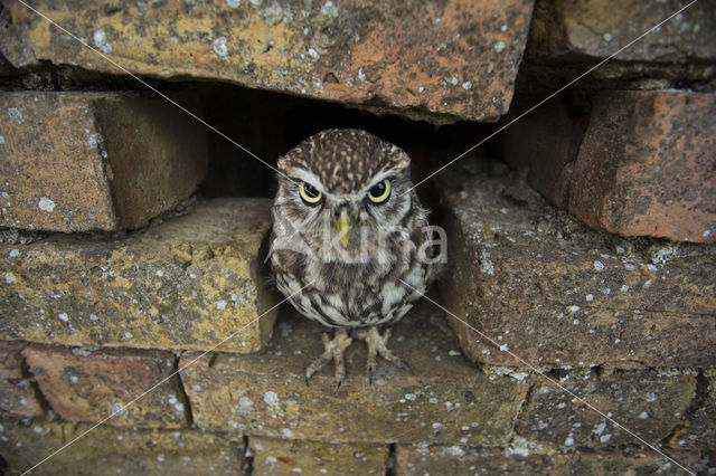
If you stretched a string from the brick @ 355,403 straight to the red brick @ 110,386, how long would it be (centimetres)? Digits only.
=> 16.2
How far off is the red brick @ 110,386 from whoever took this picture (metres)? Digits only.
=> 0.319
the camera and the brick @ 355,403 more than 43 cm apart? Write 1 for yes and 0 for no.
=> 0
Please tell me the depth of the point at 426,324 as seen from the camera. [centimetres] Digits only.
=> 34.5
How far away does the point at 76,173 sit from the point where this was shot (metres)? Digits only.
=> 0.256
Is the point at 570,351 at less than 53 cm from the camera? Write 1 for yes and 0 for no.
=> 1
